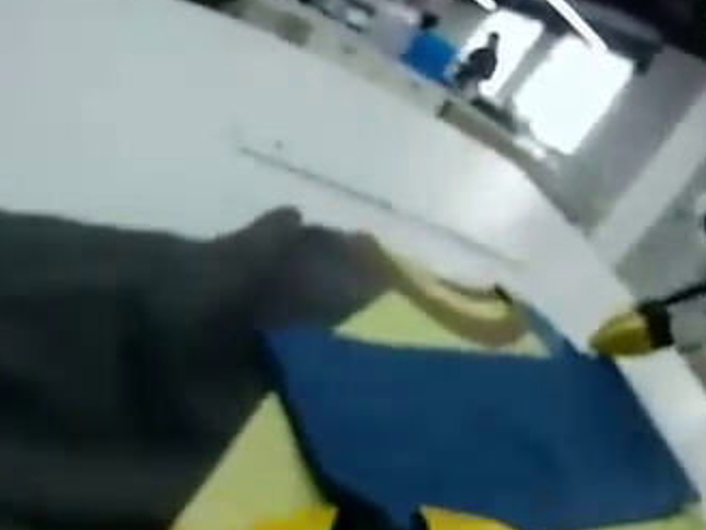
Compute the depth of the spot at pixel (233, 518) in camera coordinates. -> Roughly 0.098 m from the viewpoint.
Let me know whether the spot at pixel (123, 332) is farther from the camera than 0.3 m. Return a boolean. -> false
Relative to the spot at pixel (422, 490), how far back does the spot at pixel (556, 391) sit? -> 0.108 m farther.
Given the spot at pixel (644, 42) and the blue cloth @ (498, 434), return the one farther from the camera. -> The spot at pixel (644, 42) is deeper.
